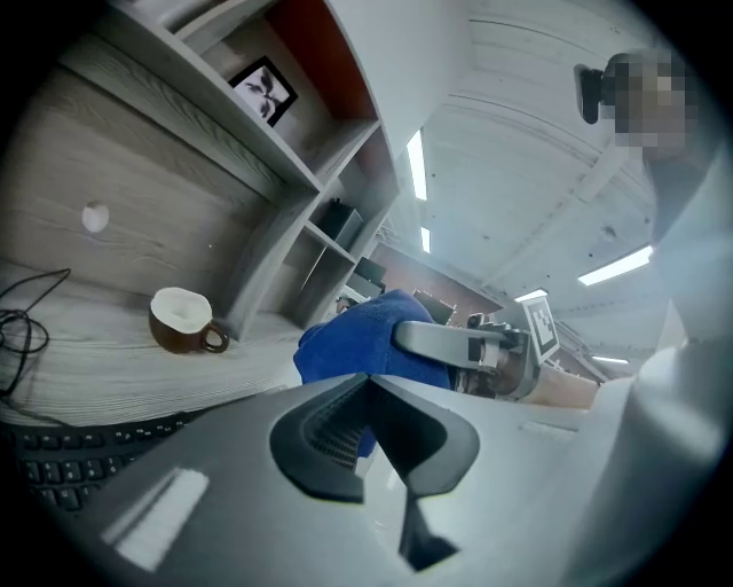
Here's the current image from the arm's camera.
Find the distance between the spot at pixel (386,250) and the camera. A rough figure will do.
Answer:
231 inches
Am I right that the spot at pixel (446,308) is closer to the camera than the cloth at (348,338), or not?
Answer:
no
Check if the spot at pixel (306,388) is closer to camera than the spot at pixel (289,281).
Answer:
yes
